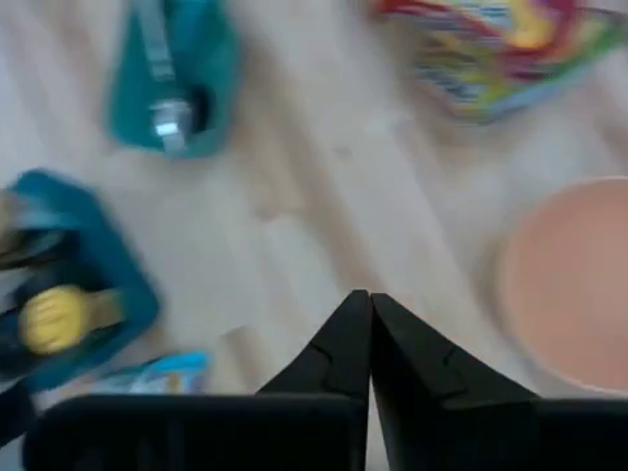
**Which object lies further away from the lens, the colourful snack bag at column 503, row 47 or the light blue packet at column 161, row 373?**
the light blue packet

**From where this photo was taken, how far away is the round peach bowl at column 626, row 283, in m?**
approx. 0.317 metres

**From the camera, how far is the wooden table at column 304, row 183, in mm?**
approx. 413 millimetres

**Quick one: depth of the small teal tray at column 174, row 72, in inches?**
approx. 16.5 inches

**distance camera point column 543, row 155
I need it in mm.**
approx. 361 millimetres

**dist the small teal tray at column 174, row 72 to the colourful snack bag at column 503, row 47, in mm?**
approx. 305 millimetres

